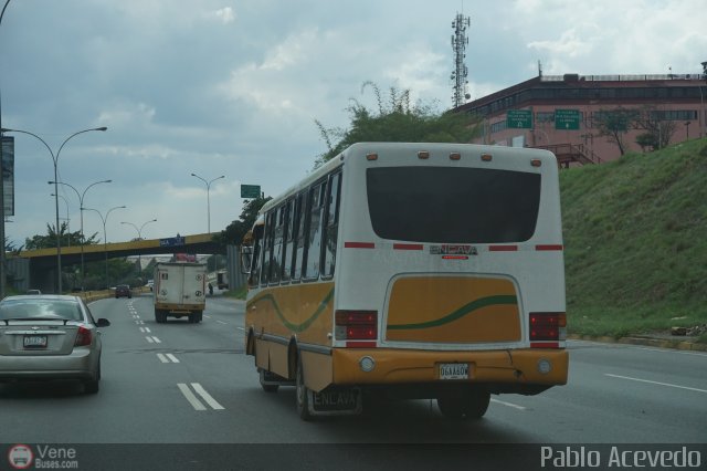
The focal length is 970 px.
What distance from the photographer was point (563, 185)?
5425cm

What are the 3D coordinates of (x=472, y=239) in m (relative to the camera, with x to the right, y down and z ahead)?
(1.19, 0.04, 9.77)

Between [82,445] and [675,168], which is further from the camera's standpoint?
[675,168]

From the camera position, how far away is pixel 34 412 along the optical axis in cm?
1232

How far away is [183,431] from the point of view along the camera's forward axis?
34.8ft

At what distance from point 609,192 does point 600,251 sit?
7412 millimetres

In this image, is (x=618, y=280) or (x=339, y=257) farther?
(x=618, y=280)

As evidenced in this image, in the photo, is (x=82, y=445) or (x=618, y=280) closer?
(x=82, y=445)

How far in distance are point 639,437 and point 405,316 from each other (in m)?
2.74

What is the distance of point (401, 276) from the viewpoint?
9578 millimetres

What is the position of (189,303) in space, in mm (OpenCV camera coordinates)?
(-7439, 3081, 44125)

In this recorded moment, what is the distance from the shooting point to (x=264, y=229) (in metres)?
14.9

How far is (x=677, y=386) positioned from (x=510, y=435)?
576 centimetres

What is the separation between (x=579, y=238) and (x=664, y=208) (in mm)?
4736

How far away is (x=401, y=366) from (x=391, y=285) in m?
0.80

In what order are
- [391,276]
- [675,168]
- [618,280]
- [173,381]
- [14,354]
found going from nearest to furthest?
[391,276]
[14,354]
[173,381]
[618,280]
[675,168]

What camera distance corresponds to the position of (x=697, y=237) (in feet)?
116

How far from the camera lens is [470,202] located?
9.91 meters

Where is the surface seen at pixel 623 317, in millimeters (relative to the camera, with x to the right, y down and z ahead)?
(8631, 2630, 31094)

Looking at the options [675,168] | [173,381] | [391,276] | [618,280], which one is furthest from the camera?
[675,168]

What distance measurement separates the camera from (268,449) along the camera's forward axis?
30.9 ft

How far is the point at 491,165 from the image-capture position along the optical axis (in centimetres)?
999

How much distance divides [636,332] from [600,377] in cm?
1074
